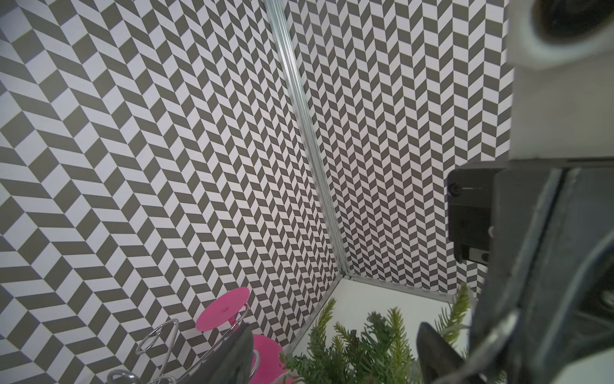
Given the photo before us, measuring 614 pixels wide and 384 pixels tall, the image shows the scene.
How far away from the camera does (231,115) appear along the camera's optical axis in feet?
1.60

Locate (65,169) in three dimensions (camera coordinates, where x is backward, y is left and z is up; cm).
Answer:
(-30.4, 35.2, 3.5)

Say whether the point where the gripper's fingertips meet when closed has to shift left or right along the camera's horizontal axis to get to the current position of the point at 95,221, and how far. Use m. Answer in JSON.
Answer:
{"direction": "left", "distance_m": 0.336}

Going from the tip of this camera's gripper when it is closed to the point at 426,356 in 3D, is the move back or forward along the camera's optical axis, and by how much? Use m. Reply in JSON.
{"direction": "back", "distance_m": 0.019}

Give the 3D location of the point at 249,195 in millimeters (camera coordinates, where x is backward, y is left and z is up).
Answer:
(-537, 158, -2)

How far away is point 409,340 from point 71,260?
0.71 metres

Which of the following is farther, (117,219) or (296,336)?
(296,336)

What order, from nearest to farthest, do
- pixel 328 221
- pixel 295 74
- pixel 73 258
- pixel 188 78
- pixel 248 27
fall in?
pixel 73 258 < pixel 188 78 < pixel 248 27 < pixel 295 74 < pixel 328 221

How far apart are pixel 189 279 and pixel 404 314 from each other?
1.816ft

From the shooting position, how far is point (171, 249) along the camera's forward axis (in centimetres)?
41.0

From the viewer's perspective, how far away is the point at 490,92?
0.41 meters

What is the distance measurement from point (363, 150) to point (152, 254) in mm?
525

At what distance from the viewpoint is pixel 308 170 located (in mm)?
708

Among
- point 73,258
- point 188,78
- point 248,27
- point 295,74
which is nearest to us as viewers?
point 73,258

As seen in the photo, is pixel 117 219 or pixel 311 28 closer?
pixel 117 219

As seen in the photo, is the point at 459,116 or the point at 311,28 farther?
the point at 311,28

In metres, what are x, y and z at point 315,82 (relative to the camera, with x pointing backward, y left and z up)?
(-0.582, -0.007, 0.286)

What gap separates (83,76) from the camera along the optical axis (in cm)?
31.5

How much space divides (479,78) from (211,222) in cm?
59.9

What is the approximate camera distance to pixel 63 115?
30.2 cm

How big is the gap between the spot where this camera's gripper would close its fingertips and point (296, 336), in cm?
65.7

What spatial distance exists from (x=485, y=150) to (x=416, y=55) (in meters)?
0.23

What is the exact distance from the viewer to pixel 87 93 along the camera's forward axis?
319 millimetres

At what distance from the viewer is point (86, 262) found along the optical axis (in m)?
0.33

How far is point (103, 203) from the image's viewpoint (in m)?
0.34

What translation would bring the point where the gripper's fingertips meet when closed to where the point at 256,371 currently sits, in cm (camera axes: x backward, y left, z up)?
(-23.8, 8.8, -20.6)

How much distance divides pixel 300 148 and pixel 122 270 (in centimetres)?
50.0
